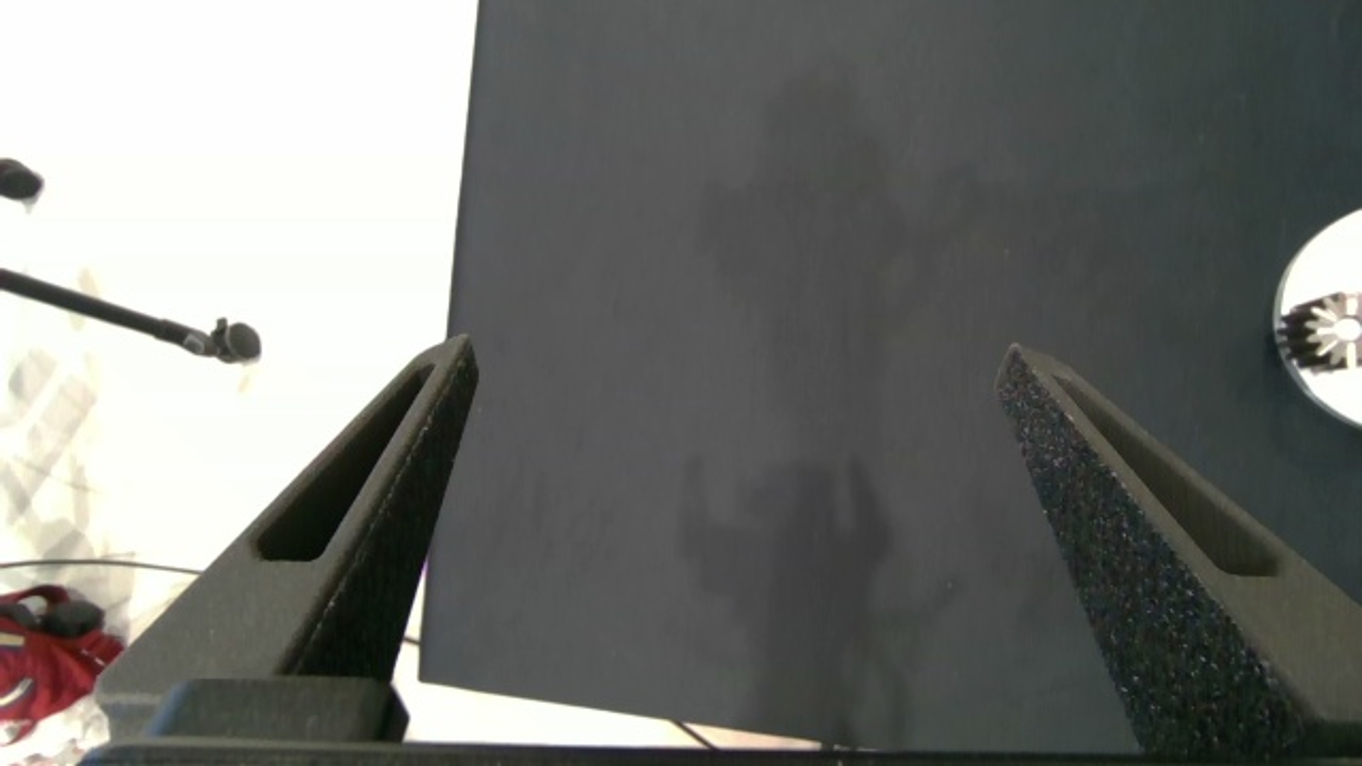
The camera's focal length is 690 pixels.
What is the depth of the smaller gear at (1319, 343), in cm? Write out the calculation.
Actual span ≈ 4.1 cm
Edges: (1319, 298), (1319, 371)
Span in the image = 371 − 298 = 73 px
Distance = focal length × actual span ÷ span in the image = 690 × 4.1 ÷ 73 = 38.8 cm
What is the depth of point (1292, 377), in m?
0.406
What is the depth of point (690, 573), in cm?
46.1
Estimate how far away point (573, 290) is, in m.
0.490
